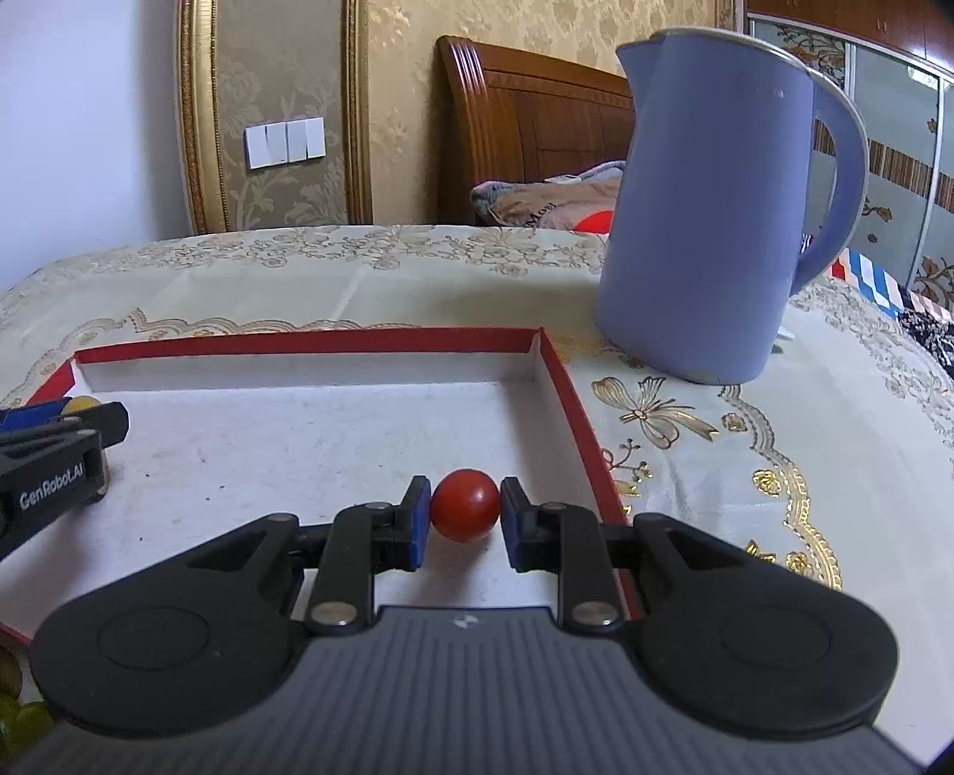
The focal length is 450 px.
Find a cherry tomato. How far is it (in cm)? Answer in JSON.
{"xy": [465, 501], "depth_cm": 13.1}
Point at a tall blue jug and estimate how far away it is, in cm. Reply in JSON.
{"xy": [703, 264], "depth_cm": 24.0}
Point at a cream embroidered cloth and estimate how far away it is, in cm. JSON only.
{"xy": [823, 467], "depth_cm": 19.8}
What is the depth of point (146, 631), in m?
0.043
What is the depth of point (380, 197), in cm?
102.7
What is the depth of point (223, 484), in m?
0.186
